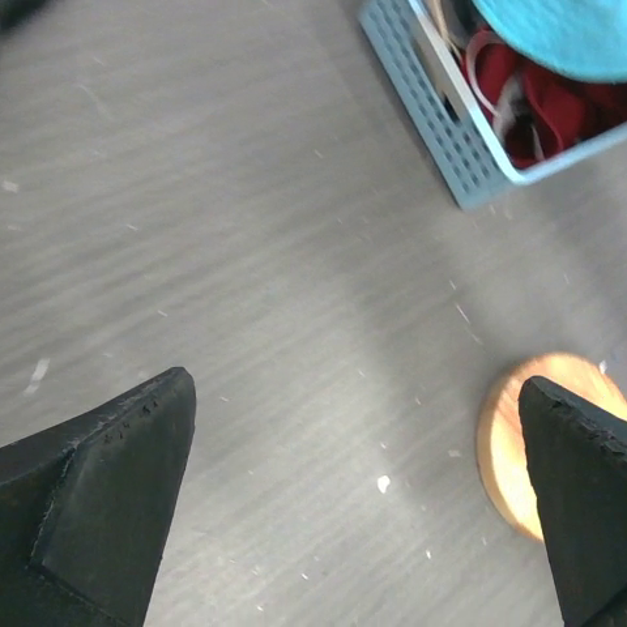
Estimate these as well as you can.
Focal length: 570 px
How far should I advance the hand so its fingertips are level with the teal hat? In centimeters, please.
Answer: About 33.2cm.
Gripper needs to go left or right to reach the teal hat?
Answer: Right.
